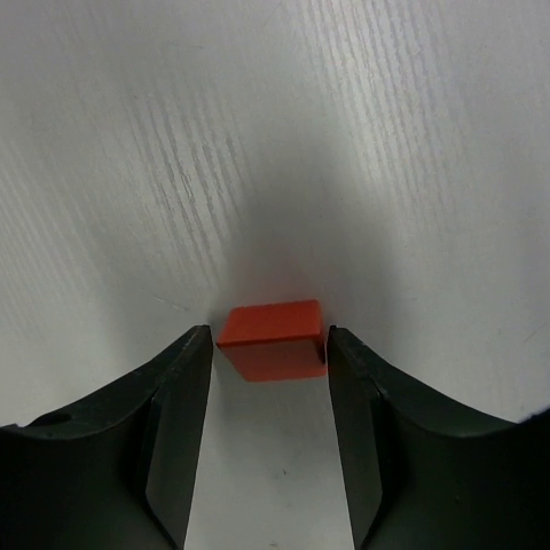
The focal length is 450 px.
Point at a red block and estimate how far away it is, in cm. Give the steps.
Location: (273, 343)
Edge pixels: (219, 347), (323, 337)
Size in the image = sqrt((323 - 219)**2 + (347 - 337)**2) = 104 px
True size ~ 3.1 cm
Depth = focal length * true size / size in the image = 450 * 3.1 / 104 = 13.4 cm
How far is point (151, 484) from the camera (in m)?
0.08
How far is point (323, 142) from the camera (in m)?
0.14
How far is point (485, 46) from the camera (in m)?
0.12
